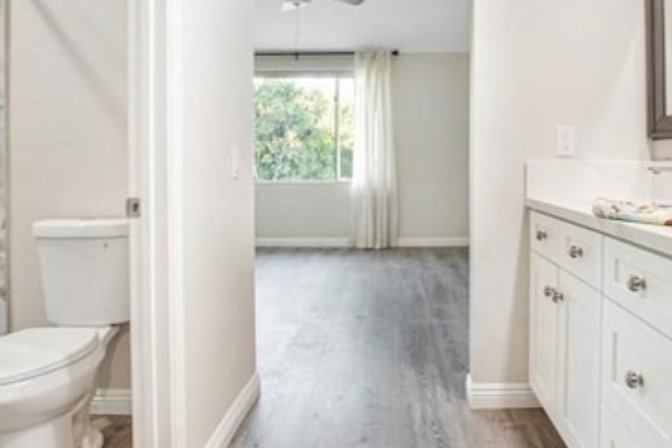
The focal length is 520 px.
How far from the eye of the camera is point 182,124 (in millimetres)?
1513

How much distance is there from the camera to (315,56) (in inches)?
249

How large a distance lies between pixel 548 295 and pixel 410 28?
177 inches

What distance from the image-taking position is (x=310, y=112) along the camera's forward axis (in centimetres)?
653

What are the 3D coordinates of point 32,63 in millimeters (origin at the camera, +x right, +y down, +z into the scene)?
(-1167, -633, 2152)

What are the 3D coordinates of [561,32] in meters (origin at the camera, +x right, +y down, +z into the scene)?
(0.93, -0.79, 1.98)

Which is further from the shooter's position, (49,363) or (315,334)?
(315,334)

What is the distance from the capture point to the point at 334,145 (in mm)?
6572

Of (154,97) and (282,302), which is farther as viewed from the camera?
(282,302)

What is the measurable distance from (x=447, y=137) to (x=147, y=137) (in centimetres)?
530

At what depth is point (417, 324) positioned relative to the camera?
3.27 meters

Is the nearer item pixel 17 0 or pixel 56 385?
pixel 56 385

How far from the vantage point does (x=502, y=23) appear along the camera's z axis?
1998 mm

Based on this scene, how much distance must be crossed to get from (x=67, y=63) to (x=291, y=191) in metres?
4.54

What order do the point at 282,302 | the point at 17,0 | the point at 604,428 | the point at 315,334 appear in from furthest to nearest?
the point at 282,302 > the point at 315,334 > the point at 17,0 > the point at 604,428

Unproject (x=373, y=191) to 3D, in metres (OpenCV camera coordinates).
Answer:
(0.49, -0.41, 6.33)

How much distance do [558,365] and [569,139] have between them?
35.8 inches

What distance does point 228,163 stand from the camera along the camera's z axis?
194cm

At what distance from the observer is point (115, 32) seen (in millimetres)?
2102

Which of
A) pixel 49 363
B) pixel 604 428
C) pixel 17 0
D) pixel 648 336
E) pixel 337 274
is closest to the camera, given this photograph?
pixel 648 336

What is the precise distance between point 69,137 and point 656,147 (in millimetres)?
2335

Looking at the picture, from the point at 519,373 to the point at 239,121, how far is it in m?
1.53

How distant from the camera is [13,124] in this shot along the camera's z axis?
2184 mm
